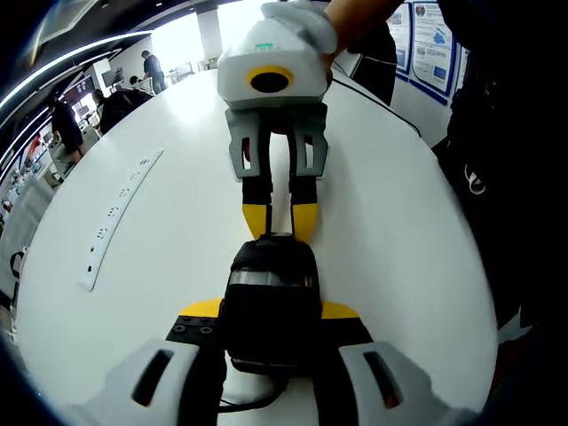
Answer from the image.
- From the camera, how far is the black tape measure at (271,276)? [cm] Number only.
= 8
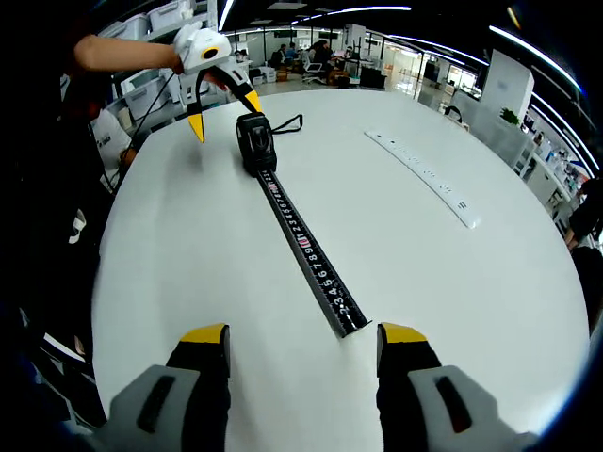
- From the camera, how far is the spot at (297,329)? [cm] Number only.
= 16
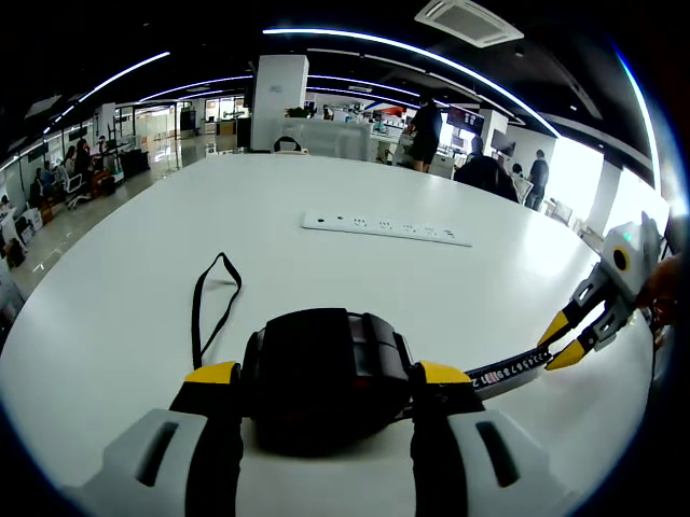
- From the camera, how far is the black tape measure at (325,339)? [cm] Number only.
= 8
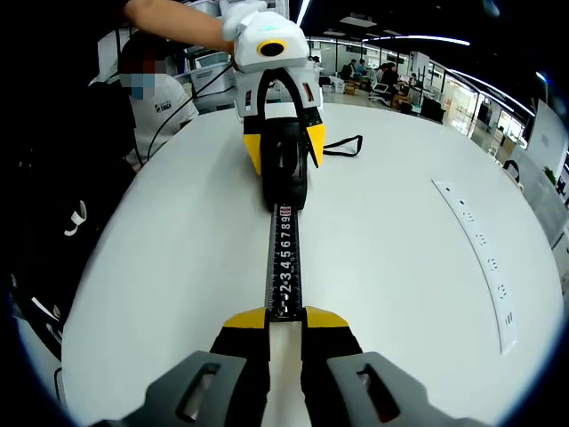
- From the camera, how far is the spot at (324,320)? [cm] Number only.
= 8
